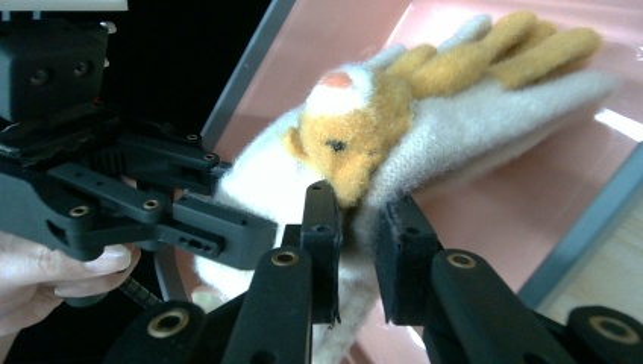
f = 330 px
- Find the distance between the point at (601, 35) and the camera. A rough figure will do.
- 15 centimetres
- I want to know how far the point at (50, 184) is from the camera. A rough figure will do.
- 12 centimetres
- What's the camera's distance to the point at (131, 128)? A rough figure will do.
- 17 centimetres
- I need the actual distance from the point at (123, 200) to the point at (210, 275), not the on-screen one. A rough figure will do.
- 5 centimetres
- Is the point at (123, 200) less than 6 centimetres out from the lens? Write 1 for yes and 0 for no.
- 0
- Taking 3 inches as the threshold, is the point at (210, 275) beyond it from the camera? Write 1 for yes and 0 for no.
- 1
